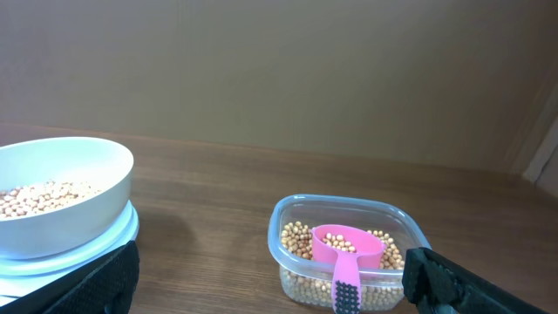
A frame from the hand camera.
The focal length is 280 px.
Pixel (201,29) and pixel (207,205): which one is nearer to the camera? -> Pixel (207,205)
Pixel (192,291) and pixel (499,234): which one is nearer to the camera? -> Pixel (192,291)
Pixel (410,205) and pixel (127,51): which one is nearer to the camera? -> Pixel (410,205)
Distance of pixel (15,158) from the lens? -> 32.8 cm
Judging from the image, how far is pixel (499,234) from pixel (410,205)? -> 13.0 cm
